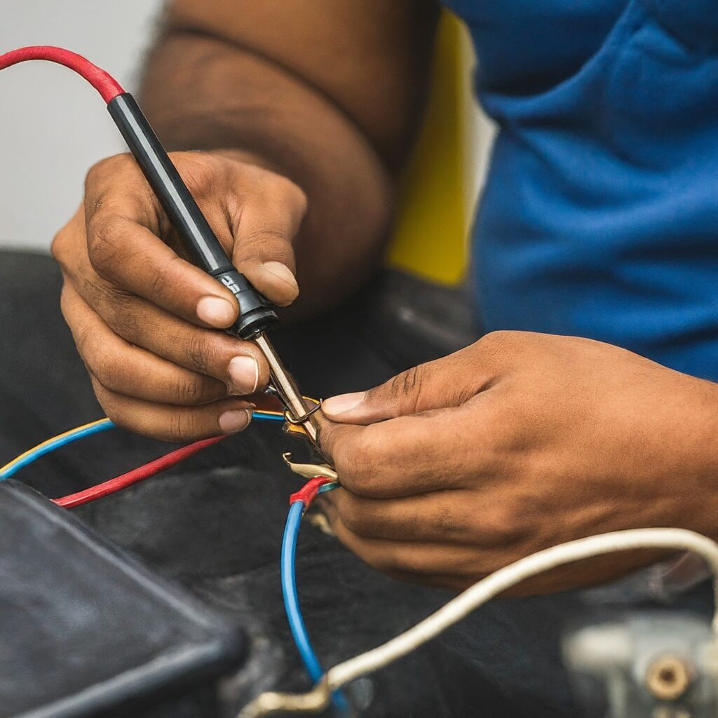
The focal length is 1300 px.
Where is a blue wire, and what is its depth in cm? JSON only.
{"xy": [294, 603], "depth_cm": 40.4}
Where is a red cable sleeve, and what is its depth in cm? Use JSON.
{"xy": [134, 475], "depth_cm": 48.6}
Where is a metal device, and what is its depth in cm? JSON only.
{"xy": [210, 253], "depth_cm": 47.8}
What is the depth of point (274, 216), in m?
0.53
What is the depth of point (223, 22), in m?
0.72
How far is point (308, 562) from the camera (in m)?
0.47
